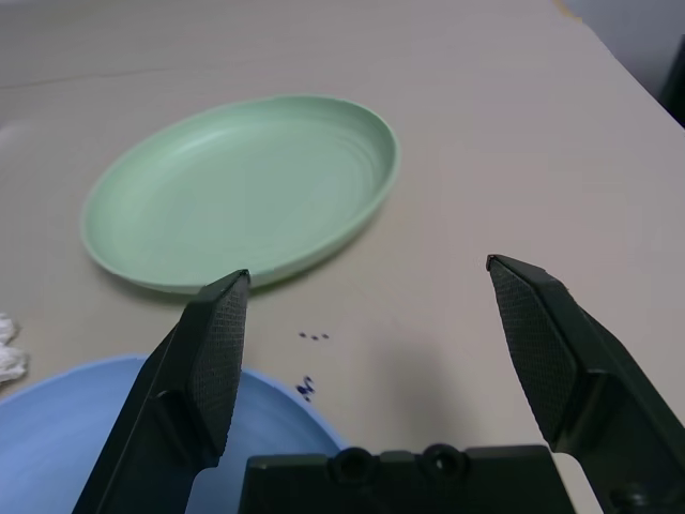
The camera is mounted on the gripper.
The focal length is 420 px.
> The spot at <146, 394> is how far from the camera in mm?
78 mm
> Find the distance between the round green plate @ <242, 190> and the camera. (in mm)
279 mm
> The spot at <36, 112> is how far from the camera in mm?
453 mm
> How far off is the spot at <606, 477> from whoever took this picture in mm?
75 mm
